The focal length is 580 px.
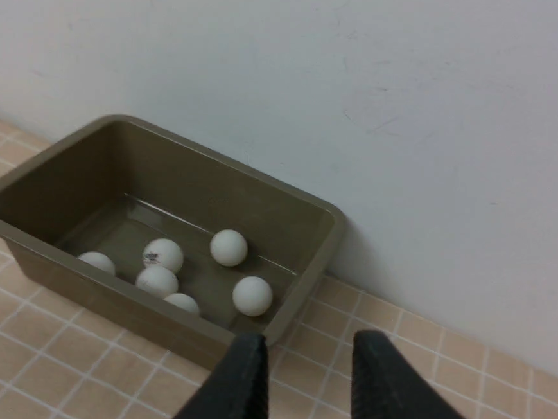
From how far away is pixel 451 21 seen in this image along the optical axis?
0.475m

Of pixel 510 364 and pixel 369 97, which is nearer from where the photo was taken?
pixel 369 97

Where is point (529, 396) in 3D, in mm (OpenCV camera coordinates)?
(255, 191, 585)

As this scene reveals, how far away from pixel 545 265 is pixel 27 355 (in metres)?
0.484

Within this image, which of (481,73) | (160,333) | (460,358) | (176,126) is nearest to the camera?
(481,73)

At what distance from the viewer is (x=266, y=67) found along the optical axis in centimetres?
57.5

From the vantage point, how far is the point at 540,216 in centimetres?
53.0

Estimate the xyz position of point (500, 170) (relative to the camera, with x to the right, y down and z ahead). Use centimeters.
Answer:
(20.0, -3.5, 52.4)

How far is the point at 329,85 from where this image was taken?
0.554m

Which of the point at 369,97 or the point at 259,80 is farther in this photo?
the point at 259,80

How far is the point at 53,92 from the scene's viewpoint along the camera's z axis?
2.369 ft

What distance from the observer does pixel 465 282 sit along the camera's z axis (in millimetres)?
604

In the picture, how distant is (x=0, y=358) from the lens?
0.511 m

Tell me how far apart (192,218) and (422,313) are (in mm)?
286

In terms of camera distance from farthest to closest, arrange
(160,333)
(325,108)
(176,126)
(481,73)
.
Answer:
(176,126) > (325,108) > (160,333) > (481,73)

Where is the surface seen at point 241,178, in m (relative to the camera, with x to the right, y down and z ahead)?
(-0.041, -0.034, 0.634)

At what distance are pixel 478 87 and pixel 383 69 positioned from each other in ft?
0.276

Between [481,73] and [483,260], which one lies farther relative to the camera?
[483,260]

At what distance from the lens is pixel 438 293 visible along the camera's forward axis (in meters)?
0.626

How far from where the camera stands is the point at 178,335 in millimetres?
504

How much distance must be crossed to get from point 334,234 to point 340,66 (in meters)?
0.164

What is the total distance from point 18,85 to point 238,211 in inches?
13.10

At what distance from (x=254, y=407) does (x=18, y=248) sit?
464 millimetres
